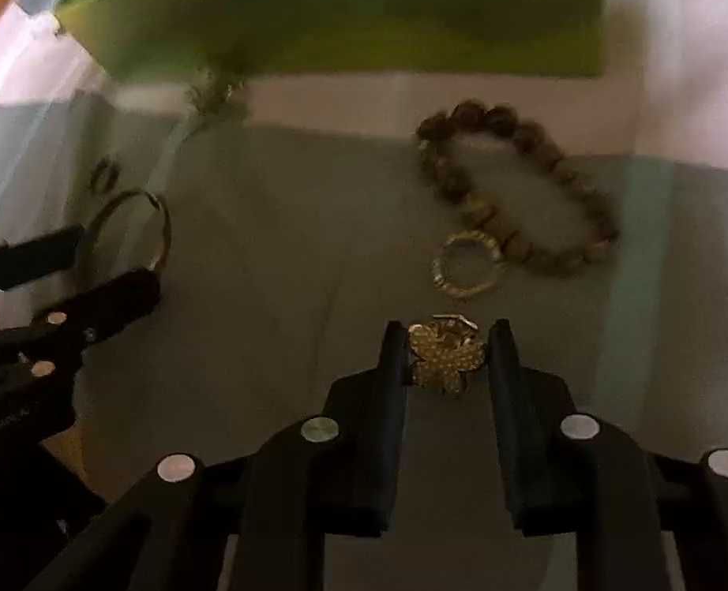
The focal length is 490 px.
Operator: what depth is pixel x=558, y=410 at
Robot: The z-distance from the camera to pixel x=558, y=410 is 0.085 m.
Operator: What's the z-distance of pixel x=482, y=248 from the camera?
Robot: From the viewpoint of this photo, pixel x=482, y=248 is 0.146 m away.
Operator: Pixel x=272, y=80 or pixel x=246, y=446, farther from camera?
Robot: Of pixel x=272, y=80 and pixel x=246, y=446, the more distant from the viewpoint is pixel x=272, y=80.
